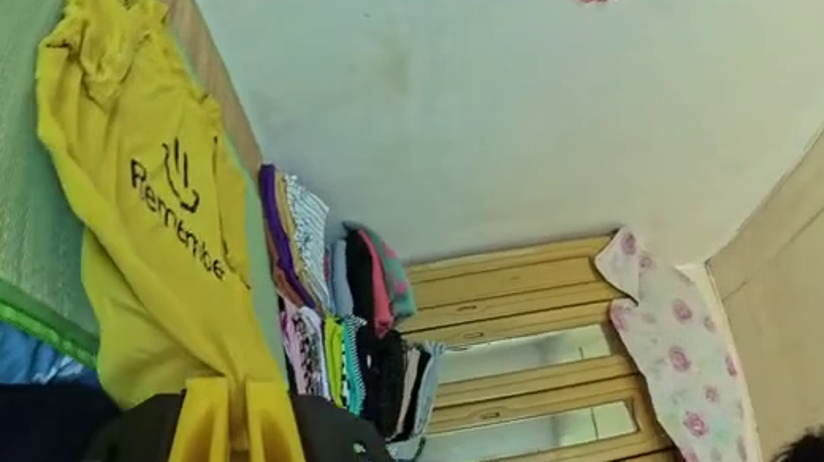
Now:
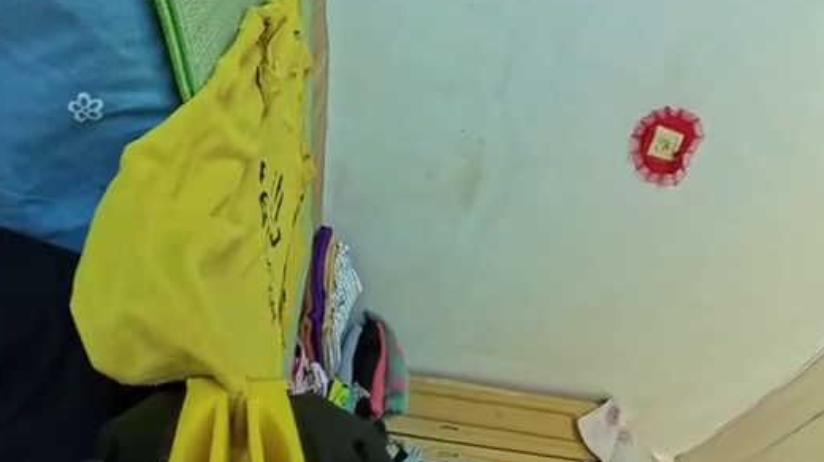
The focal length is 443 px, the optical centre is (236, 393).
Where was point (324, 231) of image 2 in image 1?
[265, 170]
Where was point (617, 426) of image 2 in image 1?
[636, 254]
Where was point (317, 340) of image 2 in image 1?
[297, 284]
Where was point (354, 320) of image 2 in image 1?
[333, 239]
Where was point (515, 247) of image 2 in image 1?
[470, 111]
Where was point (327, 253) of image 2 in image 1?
[276, 193]
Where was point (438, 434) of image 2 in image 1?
[457, 318]
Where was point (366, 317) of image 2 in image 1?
[346, 228]
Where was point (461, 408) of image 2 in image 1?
[474, 284]
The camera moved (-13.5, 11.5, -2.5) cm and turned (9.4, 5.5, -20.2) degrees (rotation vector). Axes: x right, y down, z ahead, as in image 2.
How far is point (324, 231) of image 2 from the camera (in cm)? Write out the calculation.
Same point in image 1: (265, 170)
Lens distortion: too large to triangulate
Depth by eye ≈ 142.9 cm
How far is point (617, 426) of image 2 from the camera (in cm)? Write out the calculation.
Same point in image 1: (636, 254)
Lens distortion: too large to triangulate
Depth by eye ≈ 195.0 cm
